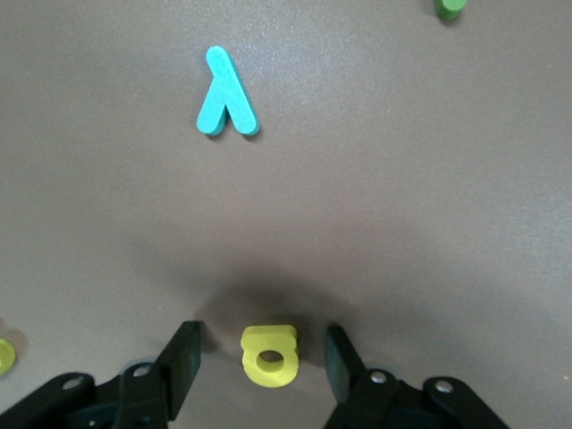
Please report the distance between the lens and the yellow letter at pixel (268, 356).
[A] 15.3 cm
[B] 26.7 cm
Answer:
[A]
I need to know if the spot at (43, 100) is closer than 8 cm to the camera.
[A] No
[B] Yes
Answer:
[A]
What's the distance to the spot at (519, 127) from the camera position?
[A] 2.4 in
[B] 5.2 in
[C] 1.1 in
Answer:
[B]
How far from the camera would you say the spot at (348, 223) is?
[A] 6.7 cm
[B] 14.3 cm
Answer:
[B]
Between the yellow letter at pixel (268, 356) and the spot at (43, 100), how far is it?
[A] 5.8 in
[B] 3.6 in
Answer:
[A]
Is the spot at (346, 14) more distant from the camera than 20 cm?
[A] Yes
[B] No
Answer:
[B]
